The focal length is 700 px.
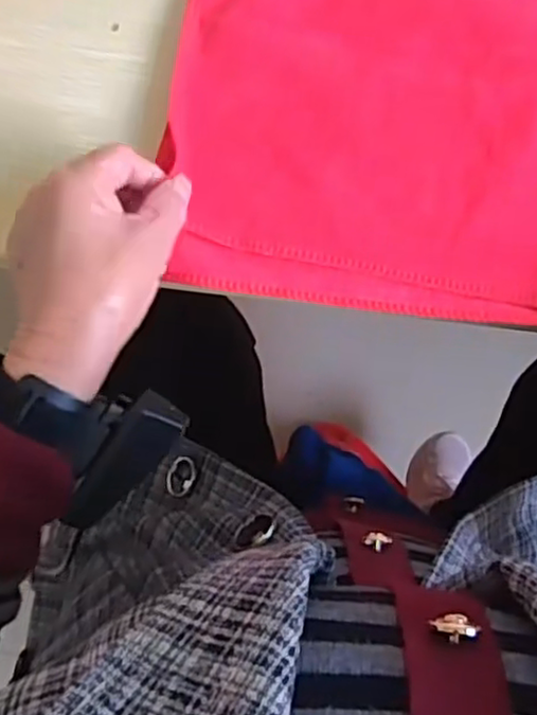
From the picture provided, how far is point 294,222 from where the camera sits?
1.309 feet

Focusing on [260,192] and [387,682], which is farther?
[260,192]

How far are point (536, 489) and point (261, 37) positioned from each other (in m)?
0.338

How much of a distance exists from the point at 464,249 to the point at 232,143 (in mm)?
150

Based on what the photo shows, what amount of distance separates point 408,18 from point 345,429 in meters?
0.765

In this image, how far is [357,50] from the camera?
416mm

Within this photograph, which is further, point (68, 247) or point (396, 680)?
point (68, 247)

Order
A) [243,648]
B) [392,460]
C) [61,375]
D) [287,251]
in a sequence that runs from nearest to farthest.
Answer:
1. [243,648]
2. [61,375]
3. [287,251]
4. [392,460]

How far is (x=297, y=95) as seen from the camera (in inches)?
16.21

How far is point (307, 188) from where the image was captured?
1.321ft

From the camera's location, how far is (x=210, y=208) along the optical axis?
39.9 centimetres

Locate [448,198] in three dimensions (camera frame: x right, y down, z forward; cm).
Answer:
(10.7, -9.4, 39.6)

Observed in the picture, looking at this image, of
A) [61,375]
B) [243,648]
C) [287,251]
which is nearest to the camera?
[243,648]

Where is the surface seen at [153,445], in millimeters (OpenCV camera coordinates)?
(-54, 41, 347)

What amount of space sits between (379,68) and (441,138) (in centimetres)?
5.9

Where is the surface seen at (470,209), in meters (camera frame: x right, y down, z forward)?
(0.119, -0.088, 0.394)

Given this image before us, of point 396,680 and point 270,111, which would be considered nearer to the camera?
point 396,680

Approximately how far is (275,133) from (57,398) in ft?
0.658

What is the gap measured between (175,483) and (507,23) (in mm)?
357

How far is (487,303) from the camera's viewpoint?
381mm

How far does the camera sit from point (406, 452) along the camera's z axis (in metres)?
1.086

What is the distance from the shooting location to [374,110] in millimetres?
406

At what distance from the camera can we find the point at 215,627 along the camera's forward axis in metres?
0.205
